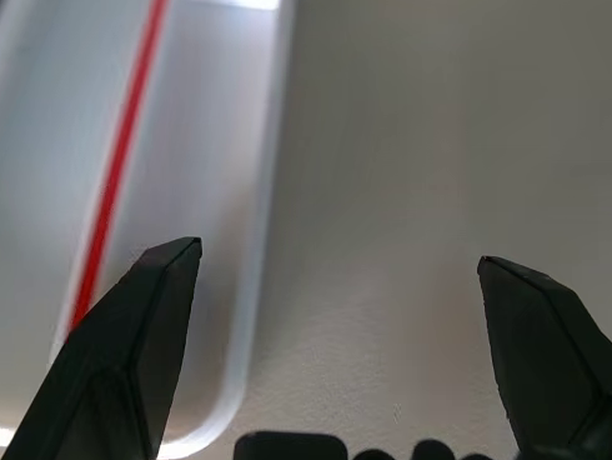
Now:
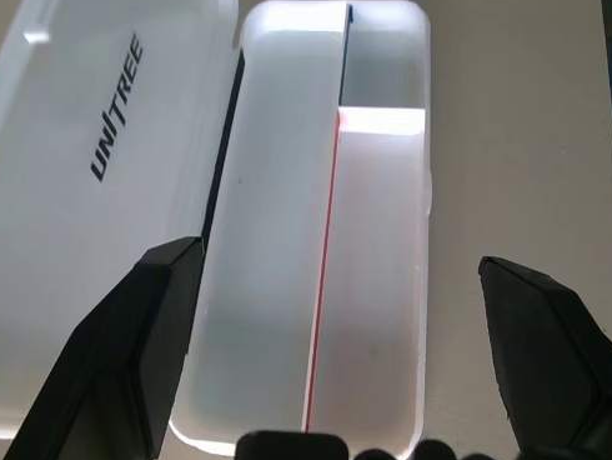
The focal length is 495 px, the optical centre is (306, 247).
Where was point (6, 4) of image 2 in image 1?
out of view
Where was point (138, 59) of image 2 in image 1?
out of view
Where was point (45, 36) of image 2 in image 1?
out of view
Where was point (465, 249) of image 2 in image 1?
hidden
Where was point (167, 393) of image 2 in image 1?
on the gripper
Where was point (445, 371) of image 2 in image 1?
out of view
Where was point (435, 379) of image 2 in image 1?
out of view
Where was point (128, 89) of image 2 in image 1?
out of view
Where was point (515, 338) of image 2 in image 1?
on the gripper
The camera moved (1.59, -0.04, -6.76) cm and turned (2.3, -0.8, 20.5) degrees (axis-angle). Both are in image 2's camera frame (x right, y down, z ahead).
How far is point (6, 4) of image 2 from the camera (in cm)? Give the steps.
In image 1: out of view, so can't triangulate
Depth by eye ~ 28.1 cm
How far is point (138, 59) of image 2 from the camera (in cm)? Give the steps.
In image 1: out of view, so can't triangulate
Depth by eye ~ 16.3 cm
